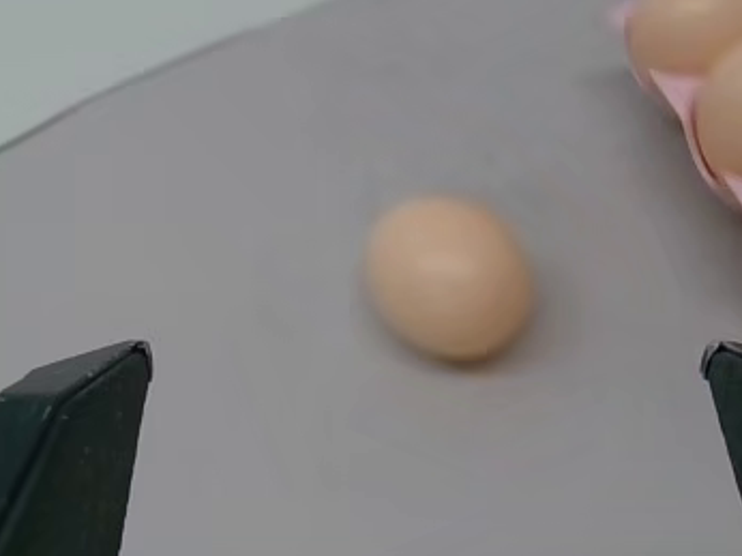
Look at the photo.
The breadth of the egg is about 0.042 m.
